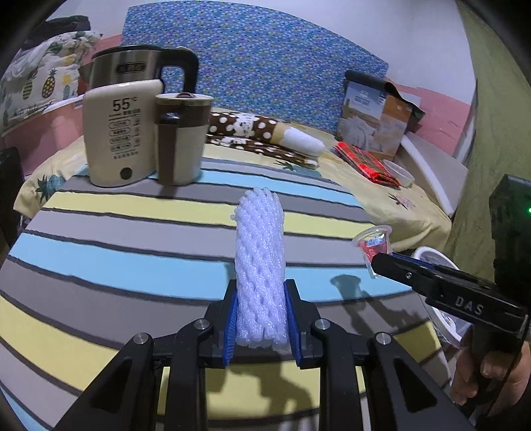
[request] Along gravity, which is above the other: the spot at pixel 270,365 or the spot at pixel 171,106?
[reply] The spot at pixel 171,106 is higher.
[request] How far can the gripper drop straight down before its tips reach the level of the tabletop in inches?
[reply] I'd estimate 2.1 inches.
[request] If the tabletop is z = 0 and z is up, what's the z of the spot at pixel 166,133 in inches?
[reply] Its height is 3.7 inches.
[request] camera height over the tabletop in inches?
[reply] The camera is at 6.4 inches.
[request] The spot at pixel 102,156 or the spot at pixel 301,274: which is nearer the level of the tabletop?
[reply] The spot at pixel 301,274 is lower.
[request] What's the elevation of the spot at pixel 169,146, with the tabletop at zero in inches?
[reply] Its height is 3.0 inches.
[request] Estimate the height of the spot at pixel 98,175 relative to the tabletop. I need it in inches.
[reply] Its height is 0.8 inches.
